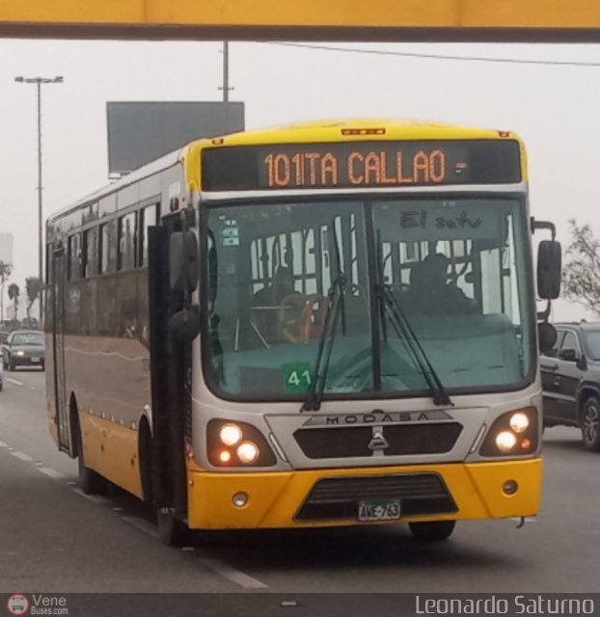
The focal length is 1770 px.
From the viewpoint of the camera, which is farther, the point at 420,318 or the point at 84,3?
the point at 84,3

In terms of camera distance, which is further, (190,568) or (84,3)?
(84,3)

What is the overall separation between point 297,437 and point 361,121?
7.62ft

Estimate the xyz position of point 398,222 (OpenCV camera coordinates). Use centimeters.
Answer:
(66, -58, 1179)

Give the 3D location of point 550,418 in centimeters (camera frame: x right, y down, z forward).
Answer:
(342, 151, 2416)

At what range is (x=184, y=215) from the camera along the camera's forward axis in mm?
12023

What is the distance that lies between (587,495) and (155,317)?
20.2ft

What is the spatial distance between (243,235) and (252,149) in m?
0.62

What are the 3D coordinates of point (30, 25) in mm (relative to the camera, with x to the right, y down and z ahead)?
(-2433, -2555, 15961)

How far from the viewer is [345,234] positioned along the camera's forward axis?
38.5ft

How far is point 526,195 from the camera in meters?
12.0

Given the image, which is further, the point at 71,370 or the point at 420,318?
the point at 71,370

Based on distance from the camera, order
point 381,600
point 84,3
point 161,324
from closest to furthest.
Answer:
point 381,600 < point 161,324 < point 84,3

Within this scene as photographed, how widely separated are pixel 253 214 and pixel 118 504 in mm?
5650

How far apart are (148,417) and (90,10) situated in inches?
177

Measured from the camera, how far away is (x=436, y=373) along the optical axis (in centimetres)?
1158

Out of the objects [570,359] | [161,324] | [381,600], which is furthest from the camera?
[570,359]

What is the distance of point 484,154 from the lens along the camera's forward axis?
39.5ft

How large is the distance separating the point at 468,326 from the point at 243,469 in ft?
5.81

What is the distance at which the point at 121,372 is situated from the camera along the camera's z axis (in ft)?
48.1

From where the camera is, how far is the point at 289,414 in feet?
37.5

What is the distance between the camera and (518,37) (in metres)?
16.8

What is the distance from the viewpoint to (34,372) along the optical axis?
66000 millimetres
